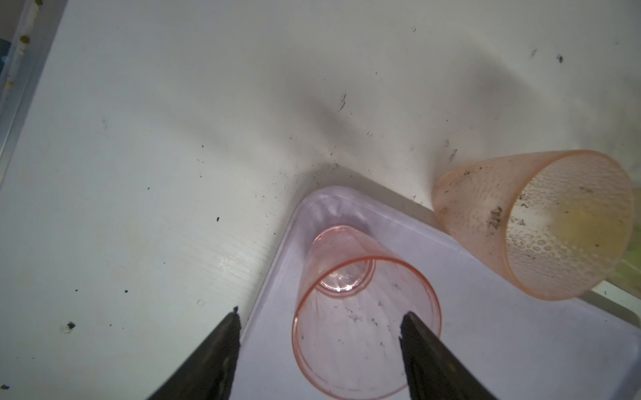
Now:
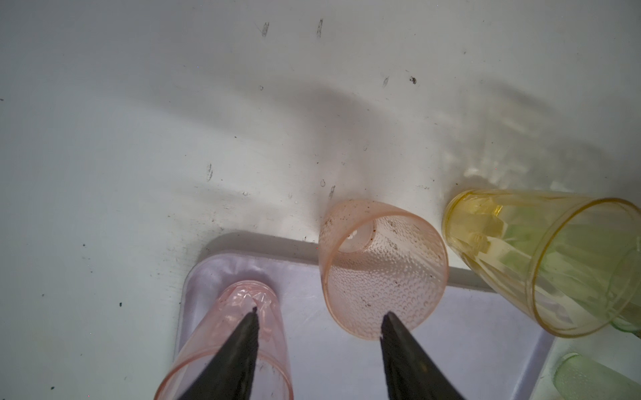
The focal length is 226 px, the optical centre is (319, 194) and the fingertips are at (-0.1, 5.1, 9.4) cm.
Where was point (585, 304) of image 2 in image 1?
out of view
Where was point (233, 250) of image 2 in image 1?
[349, 187]
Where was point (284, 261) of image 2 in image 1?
[397, 213]
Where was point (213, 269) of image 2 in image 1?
[318, 205]
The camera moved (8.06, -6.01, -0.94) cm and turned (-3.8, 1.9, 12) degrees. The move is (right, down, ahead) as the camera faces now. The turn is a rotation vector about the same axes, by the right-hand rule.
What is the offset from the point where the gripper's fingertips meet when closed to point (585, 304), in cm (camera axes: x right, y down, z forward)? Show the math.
Match in image 1: out of view, so can't triangulate
Estimated depth ≈ 15.4 cm
Right of the camera ≈ 18.2 cm
Down from the camera ≈ 7.0 cm
Offset = (right, down, depth) - fingertips = (18.2, 7.0, 15.4) - (-0.1, 5.1, 9.4) = (18.3, 1.9, 6.0) cm
Between the fingers? no
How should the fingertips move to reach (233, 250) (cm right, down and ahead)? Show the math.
Match in image 1: (349, 187)
Lens distortion: small
Without the rotation = (349, 187) rotated by (3.8, -1.9, -12) degrees = (338, 167)
Parallax in x = 338 - 233 = 105 px
Pixels from centre = 338 - 319 = 19 px
Depth = (focal length · move right - pixels from centre · move ahead) / parallax = (226 · 8.06 - 19 · (-0.94)) / 105 = (1821.56 - (-17.86)) / 105 = 1839.42 / 105 = 17.5 cm
Right of the camera ≈ -6.7 cm
Down from the camera ≈ 4.1 cm
Offset = (right, down, depth) - fingertips = (-6.7, 4.1, 17.5) - (-0.1, 5.1, 9.4) = (-6.6, -1.0, 8.1) cm
Between the fingers? no
